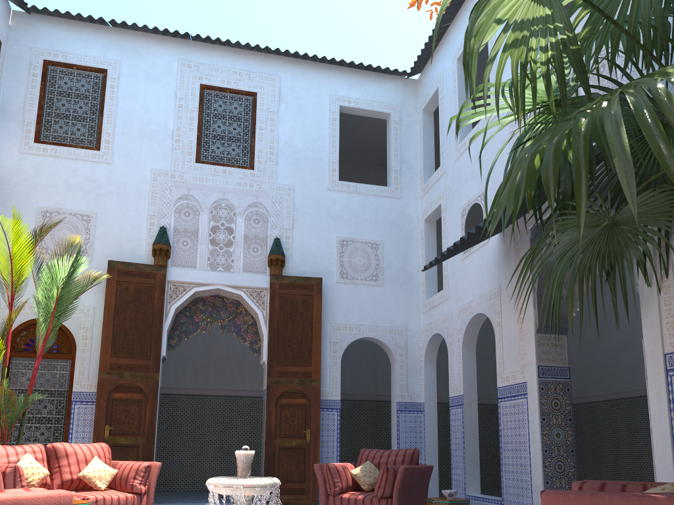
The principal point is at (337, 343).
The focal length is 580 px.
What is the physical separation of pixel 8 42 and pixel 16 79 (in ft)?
1.41

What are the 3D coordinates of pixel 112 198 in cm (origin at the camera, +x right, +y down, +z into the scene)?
(-237, -153, 609)

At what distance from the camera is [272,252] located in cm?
630

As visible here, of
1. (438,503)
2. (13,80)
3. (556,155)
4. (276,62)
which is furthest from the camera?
(276,62)

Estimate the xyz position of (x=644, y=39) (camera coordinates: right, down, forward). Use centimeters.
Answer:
(136, -135, 255)

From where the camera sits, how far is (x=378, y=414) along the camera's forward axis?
28.7ft

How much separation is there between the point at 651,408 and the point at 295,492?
12.0ft

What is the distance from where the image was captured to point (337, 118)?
272 inches

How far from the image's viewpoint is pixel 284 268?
252 inches

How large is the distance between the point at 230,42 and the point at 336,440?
4740 millimetres

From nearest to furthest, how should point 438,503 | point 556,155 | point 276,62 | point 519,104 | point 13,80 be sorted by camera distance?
point 556,155 → point 519,104 → point 438,503 → point 13,80 → point 276,62

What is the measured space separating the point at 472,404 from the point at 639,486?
11.5 ft

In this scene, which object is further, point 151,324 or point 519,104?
point 151,324

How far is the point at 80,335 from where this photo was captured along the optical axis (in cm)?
577

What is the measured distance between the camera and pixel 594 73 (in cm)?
284

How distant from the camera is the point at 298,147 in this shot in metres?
6.71

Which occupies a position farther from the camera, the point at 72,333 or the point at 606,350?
the point at 606,350

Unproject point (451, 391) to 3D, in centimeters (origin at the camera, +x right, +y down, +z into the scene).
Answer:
(115, 48, 580)

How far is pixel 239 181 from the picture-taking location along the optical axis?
6.45 metres

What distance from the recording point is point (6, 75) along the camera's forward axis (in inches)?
238

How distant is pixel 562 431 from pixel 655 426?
1.13 m

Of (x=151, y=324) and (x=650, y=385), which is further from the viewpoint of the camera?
(x=151, y=324)

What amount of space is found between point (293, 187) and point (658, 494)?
5691 millimetres
